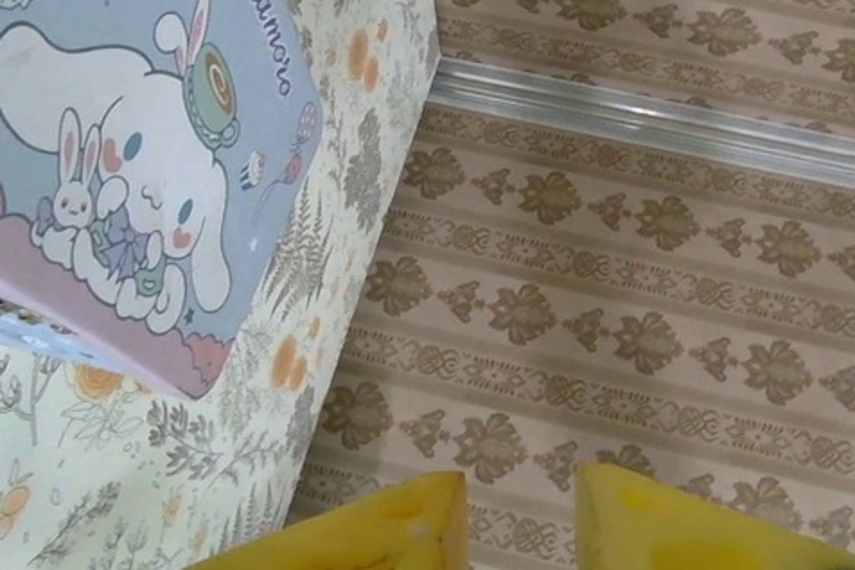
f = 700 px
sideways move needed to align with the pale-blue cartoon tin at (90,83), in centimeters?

9.8 cm left

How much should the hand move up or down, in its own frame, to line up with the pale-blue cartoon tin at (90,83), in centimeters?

3.6 cm up

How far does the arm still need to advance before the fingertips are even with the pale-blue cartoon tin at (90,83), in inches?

3.5 in

